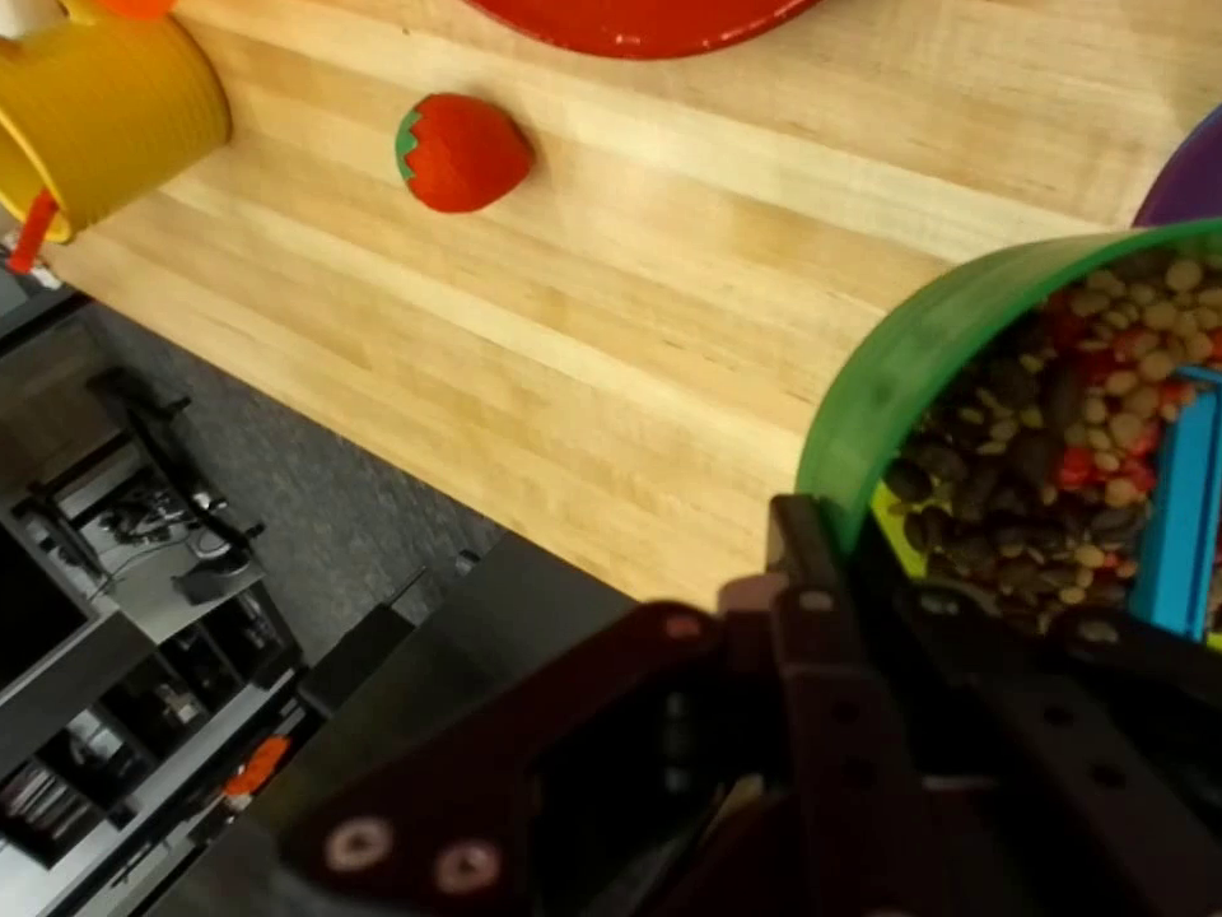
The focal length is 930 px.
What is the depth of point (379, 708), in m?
2.81
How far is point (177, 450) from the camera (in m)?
4.28
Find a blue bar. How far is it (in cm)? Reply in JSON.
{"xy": [1185, 510], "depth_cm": 17.0}
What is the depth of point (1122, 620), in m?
0.12
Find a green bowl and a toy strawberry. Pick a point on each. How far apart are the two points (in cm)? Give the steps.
Green bowl: pixel (924, 350), depth: about 15.2 cm
Toy strawberry: pixel (466, 153), depth: about 35.0 cm
Difference in the image plane: about 15.1 cm
Depth difference = 35.0 - 15.2 = 19.8 cm
Distance = sqrt(difference in the image plane^2 + depth difference^2) = sqrt(15.1^2 + 19.8^2) = 24.9 cm
